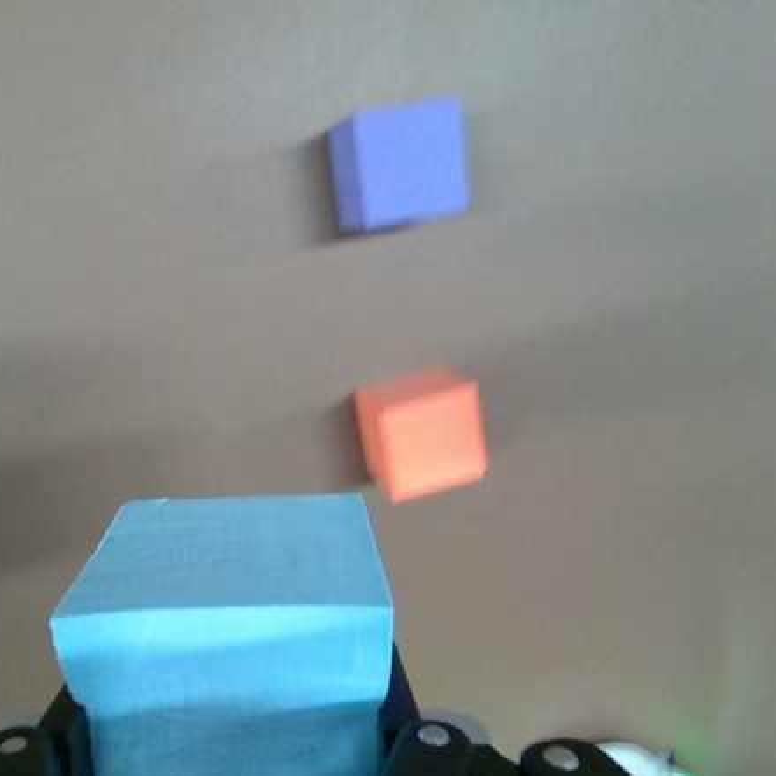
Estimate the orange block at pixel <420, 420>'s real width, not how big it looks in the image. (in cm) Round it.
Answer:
8 centimetres.
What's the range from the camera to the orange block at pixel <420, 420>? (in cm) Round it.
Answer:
41 centimetres.
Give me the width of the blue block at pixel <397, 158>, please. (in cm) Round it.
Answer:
8 centimetres.
